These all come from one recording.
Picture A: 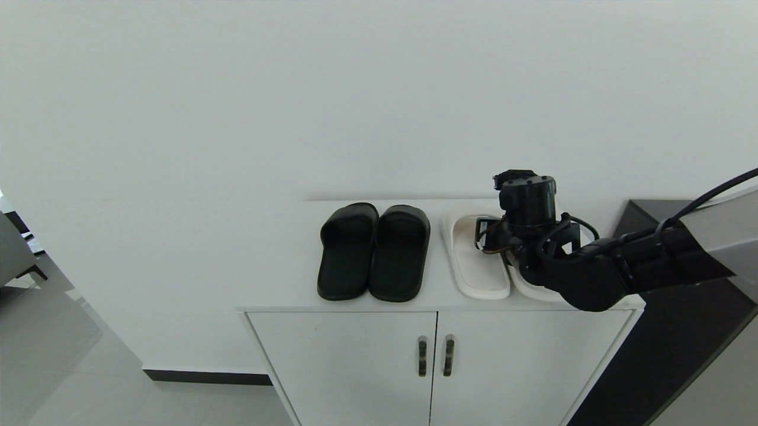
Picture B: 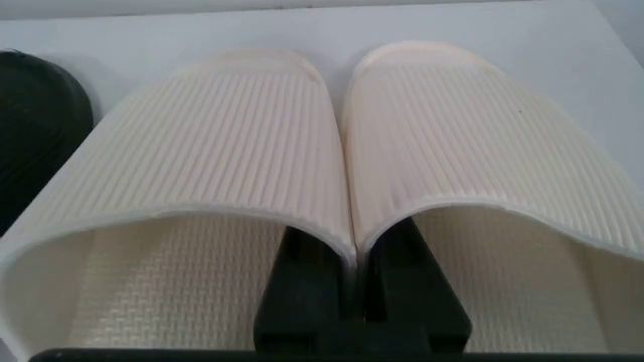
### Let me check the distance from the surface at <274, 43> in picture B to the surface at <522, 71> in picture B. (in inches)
5.7

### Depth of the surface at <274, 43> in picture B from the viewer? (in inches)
7.8

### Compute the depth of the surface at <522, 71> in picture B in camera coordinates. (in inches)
7.3

